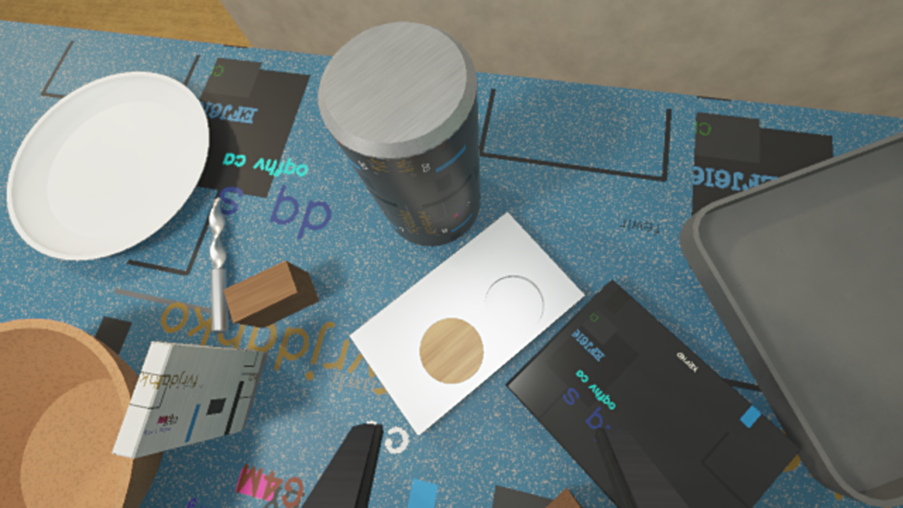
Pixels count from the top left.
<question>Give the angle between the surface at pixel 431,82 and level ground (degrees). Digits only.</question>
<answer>0</answer>
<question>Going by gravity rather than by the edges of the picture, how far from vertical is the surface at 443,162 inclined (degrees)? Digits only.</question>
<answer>0</answer>
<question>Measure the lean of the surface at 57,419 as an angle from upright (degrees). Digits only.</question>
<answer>90</answer>
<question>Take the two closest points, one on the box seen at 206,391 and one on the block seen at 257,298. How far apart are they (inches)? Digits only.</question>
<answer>0.6</answer>
